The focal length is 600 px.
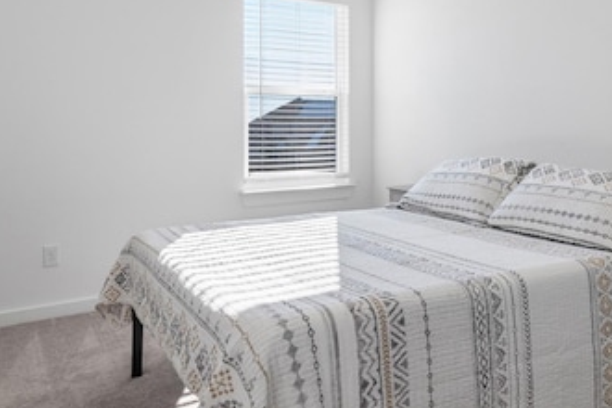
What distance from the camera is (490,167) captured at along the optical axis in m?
2.97

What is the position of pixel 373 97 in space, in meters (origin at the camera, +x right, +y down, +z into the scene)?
(0.54, -0.84, 4.56)

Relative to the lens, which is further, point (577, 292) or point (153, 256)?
point (153, 256)

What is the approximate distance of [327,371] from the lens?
150cm

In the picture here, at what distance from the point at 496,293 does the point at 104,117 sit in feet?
9.05

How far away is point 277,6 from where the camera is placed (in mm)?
4174

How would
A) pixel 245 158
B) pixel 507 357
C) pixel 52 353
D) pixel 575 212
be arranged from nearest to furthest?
pixel 507 357 < pixel 575 212 < pixel 52 353 < pixel 245 158

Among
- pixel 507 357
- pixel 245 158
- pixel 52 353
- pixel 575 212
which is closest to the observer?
pixel 507 357

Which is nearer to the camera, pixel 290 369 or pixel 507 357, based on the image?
pixel 290 369

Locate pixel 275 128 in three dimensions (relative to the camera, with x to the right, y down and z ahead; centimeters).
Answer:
(-21, -55, 430)

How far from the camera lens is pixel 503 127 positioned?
3.37m

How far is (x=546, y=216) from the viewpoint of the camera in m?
2.40

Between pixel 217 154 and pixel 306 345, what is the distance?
274 cm

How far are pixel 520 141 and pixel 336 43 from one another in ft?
5.80

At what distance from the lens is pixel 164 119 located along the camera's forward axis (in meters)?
3.88

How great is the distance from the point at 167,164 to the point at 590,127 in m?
2.55

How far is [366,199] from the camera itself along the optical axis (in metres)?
4.67

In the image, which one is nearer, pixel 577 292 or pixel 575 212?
pixel 577 292

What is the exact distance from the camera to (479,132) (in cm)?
355

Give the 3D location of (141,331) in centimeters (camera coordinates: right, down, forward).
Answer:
(-72, 55, 284)

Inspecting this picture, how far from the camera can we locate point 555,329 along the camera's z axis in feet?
6.10

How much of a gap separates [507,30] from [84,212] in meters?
2.73

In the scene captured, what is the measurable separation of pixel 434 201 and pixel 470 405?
1465 millimetres
